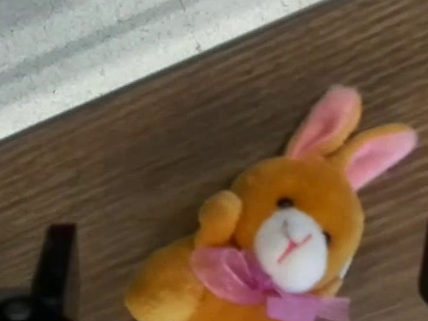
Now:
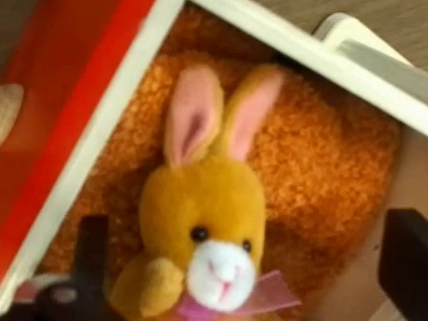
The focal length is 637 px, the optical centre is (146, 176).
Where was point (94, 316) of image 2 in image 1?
on the gripper
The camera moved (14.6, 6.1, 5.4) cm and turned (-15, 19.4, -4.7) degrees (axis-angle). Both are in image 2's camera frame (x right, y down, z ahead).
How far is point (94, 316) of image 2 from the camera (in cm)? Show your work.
Same point in image 1: it moves with the camera, so can't triangulate
Depth by eye: about 10.8 cm
